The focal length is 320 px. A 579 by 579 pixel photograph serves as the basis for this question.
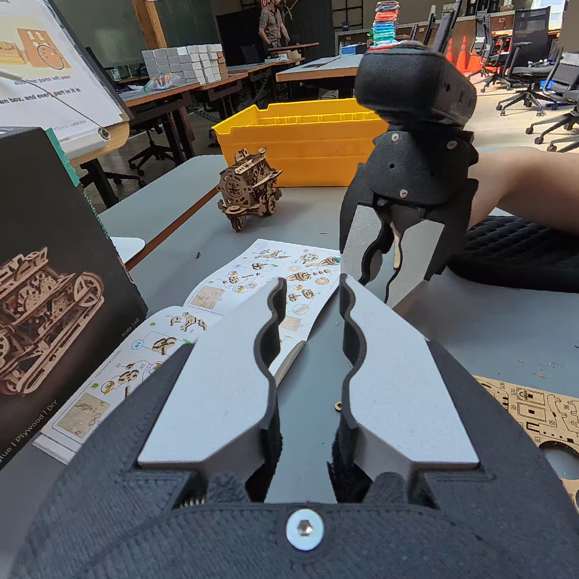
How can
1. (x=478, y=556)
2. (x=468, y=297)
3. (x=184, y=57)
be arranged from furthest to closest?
(x=184, y=57) → (x=468, y=297) → (x=478, y=556)

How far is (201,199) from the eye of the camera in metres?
0.59

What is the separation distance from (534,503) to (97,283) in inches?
11.88

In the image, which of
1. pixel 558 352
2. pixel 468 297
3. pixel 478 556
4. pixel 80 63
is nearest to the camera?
pixel 478 556

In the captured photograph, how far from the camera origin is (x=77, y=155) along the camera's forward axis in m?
0.35

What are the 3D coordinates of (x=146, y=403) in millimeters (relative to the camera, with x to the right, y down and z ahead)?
(-33, 28, 77)

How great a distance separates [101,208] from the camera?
2.96m

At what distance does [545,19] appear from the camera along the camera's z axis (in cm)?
370.4

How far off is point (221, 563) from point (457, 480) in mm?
43

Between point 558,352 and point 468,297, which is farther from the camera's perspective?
point 468,297

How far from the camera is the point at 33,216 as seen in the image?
0.744ft

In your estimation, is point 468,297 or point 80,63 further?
point 80,63

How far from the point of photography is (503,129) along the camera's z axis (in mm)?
3337

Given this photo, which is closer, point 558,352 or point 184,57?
point 558,352

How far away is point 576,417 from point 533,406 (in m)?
0.02

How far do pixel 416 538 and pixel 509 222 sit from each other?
16.20 inches

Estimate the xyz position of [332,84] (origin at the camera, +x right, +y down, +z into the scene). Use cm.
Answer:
(22.4, -100.4, 162.6)

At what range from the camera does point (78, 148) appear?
0.34m

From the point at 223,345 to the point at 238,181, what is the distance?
0.38m

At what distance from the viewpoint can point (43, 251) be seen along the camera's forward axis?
9.20 inches

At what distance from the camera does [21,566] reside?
0.168ft

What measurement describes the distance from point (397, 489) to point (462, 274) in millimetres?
309

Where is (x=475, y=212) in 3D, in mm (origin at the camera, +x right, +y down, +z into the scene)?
(157, -63, 259)
